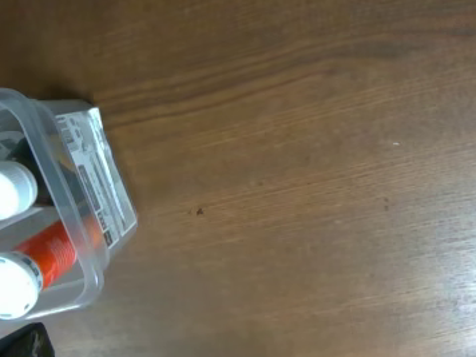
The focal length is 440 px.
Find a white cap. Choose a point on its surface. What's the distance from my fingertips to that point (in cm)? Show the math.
Where the fingertips would meet: pixel (259, 347), depth: about 9.5 cm
White cap: pixel (2, 187), depth: about 22.2 cm
Ahead = object depth - fingertip depth = 22.2 - 9.5 = 12.7 cm
Right of the fingertips: about -13.3 cm
Down from the fingertips: about -3.5 cm
Total distance = sqrt(ahead^2 + right^2 + down^2) = sqrt(12.7^2 + (-13.3)^2 + (-3.5)^2) = 18.7 cm
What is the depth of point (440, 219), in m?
0.32
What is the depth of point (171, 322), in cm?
37.0
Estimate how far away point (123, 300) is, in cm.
36.9
